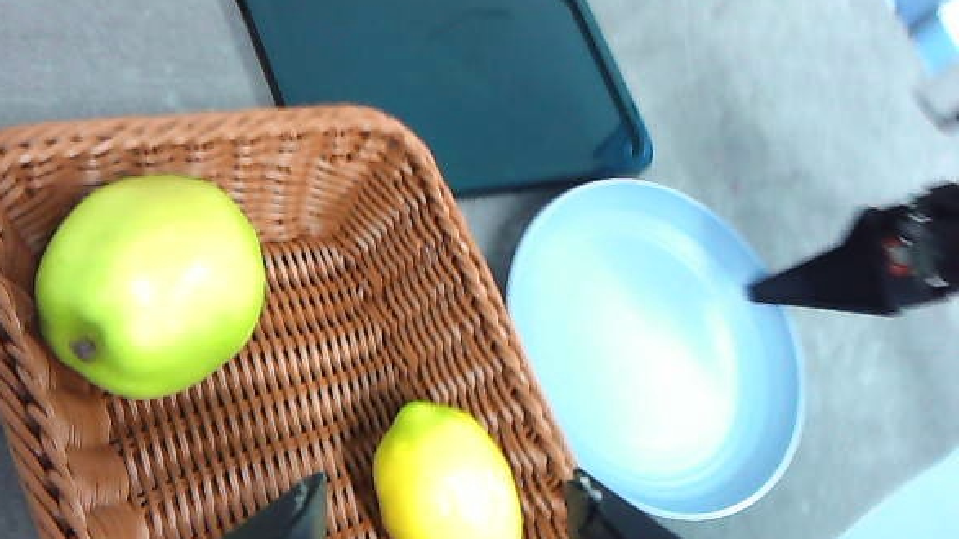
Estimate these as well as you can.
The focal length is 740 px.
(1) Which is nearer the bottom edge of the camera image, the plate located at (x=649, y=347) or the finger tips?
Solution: the finger tips
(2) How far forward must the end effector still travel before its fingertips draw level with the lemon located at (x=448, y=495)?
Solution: 126 mm
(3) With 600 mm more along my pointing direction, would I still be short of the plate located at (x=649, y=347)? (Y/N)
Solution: N
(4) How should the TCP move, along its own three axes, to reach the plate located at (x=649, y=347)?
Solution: right 125 mm, down 90 mm, forward 319 mm
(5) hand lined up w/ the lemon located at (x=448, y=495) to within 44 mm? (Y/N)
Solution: N
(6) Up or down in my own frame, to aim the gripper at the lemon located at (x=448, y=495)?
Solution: down
